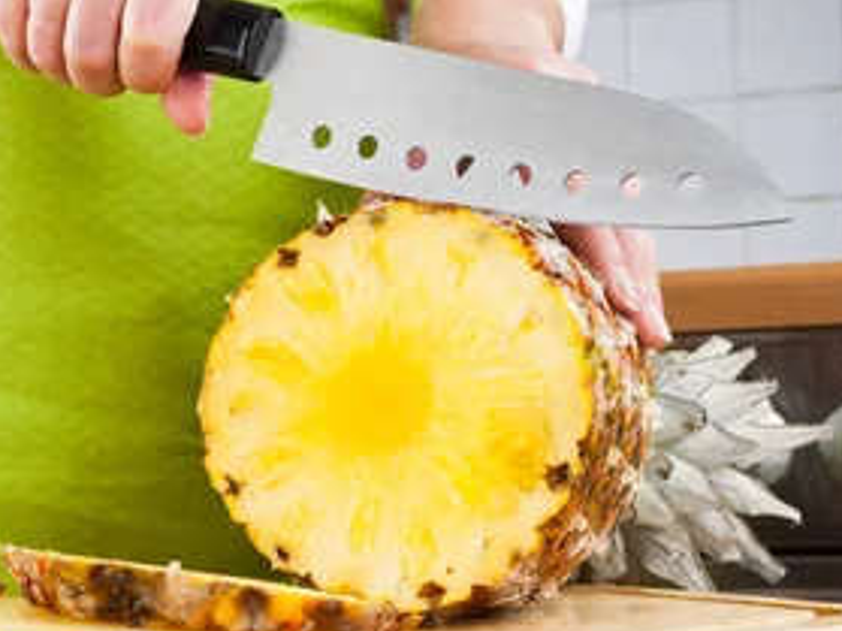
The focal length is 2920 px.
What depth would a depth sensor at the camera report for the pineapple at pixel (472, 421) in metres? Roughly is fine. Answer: 0.95 m.
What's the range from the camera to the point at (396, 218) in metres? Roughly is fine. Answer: 0.97 m.
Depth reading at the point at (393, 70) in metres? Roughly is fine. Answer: 0.94 m.
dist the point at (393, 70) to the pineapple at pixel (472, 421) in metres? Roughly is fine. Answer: 0.12 m.
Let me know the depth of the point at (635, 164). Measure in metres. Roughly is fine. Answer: 0.95 m.
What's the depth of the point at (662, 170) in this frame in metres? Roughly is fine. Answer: 0.95 m.
